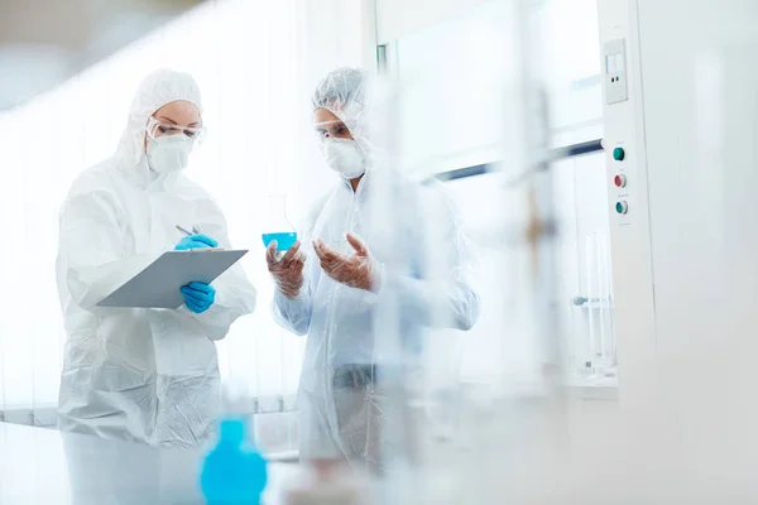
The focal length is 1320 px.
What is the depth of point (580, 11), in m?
3.15
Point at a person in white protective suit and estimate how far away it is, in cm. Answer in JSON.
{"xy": [358, 280], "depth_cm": 268.3}
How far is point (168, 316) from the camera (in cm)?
296.8
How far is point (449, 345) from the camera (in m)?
2.68
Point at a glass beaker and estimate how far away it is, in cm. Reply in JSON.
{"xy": [278, 225], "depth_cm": 281.8}
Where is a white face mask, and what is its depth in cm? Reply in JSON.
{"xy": [169, 153], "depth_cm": 306.1}
